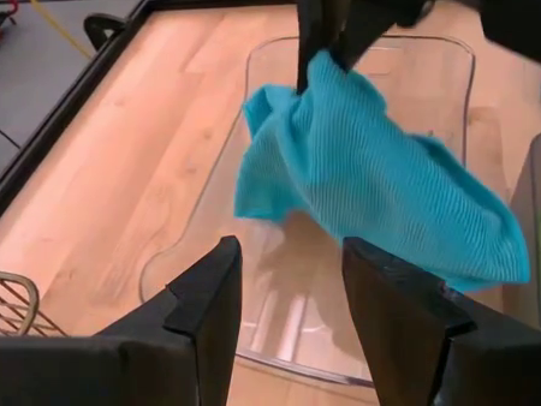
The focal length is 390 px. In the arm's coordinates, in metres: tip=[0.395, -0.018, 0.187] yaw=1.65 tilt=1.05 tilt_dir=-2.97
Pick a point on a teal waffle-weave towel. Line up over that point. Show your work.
Teal waffle-weave towel: pixel (373, 179)
Where the gripper would land: below the image
Error right in the image ≈ 0.040 m
Error up in the image ≈ 0.073 m
Image right, in the arm's axes = (cos(yaw), sin(yaw)) = (cos(1.65), sin(1.65)) = (-0.079, 0.997)
Image up, in the arm's axes = (-sin(yaw), cos(yaw)) = (-0.997, -0.079)
Move = error right × image right + error up × image up = 0.040 × (-0.079, 0.997) + 0.073 × (-0.997, -0.079) = (-0.076, 0.034) m
Goal = tip + move = (0.395, -0.018) + (-0.076, 0.034) = (0.319, 0.016) m
Distance to move = √((-0.076)² + 0.034²) = 0.083 m
Lined up already (within 0.02 m)? 0.083 ≥ 0.02, so no
